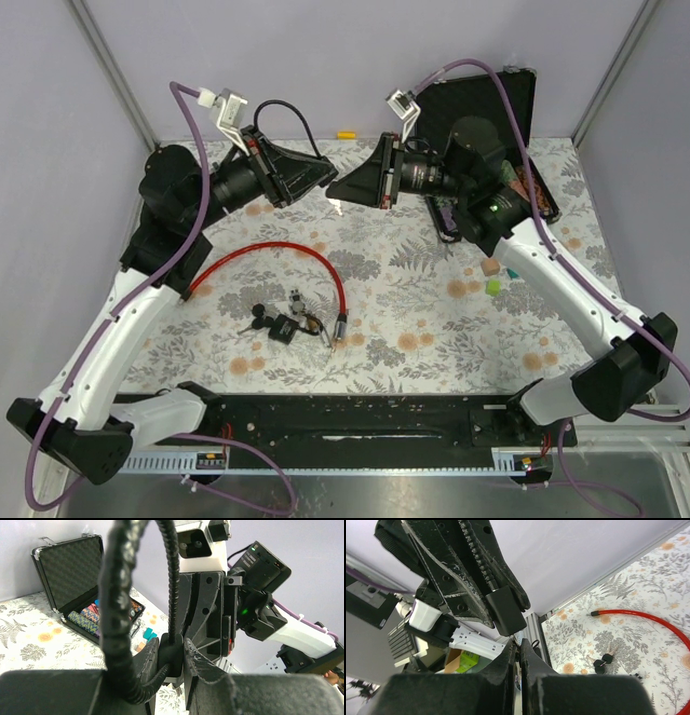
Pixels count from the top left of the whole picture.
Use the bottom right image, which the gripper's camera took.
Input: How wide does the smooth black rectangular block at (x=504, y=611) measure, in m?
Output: Probably around 0.017m.
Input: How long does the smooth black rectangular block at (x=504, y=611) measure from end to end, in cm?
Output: I'd put the smooth black rectangular block at (x=504, y=611) at 3.1cm.
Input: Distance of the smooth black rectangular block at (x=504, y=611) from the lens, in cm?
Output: Its depth is about 11.7cm.
